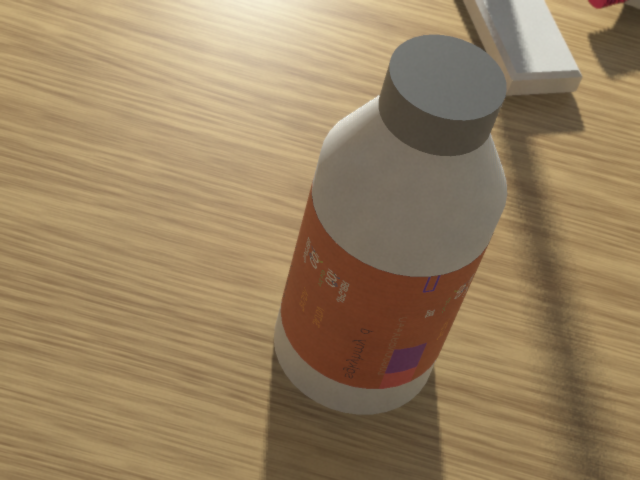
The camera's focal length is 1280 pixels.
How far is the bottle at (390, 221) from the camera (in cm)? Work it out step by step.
True size ≈ 5.0 cm
Edges: (311, 187), (480, 260)
Size in the image = √((480 - 311)² + (260 - 187)²) = 184 px
Depth = focal length · true size / size in the image = 1280 · 5.0 / 184 = 34.8 cm
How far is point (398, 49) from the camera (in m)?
0.320
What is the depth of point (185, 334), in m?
0.400
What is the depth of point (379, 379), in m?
0.378
